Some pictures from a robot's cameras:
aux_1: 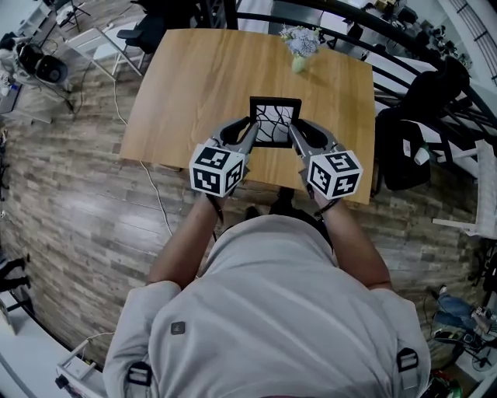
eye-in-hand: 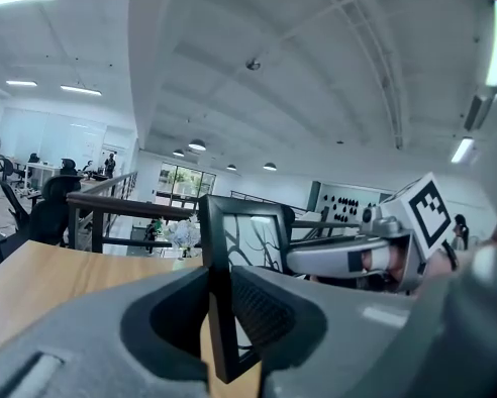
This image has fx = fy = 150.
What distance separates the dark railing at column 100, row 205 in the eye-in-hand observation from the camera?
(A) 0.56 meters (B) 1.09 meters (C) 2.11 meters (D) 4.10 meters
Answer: A
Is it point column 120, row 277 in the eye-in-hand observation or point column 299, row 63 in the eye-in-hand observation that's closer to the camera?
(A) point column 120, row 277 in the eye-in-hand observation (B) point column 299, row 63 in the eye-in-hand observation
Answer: A
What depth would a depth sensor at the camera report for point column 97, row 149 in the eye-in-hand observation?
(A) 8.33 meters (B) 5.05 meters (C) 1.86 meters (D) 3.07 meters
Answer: D
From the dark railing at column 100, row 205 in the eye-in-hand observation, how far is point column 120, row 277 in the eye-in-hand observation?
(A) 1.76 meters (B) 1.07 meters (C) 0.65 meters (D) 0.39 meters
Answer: D
